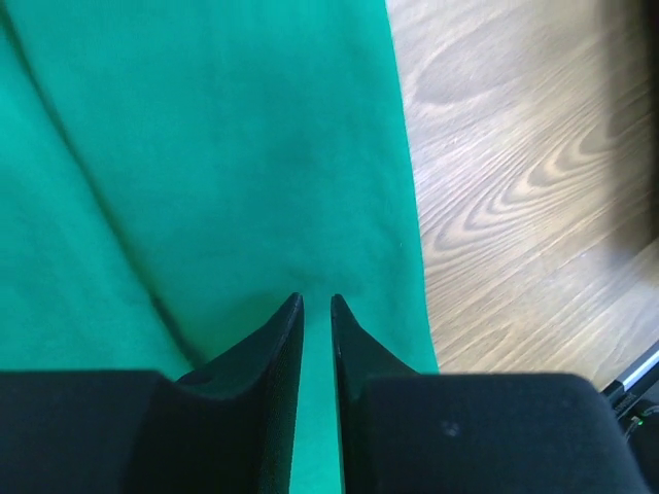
| range to point 263,402 (cm) | 6.7 |
| measured distance point 585,292 to point 189,239 (cm) | 24.7 |
| Distance (point 507,307, point 284,311) (cm) | 15.7 |
| camera distance point 507,307 minus point 321,429 (cm) | 3.2 |
| camera-to-point 189,239 distance (cm) | 14.9 |
| point 585,292 range from camera (cm) | 26.0 |
| point 284,311 camera range (cm) | 12.3 |
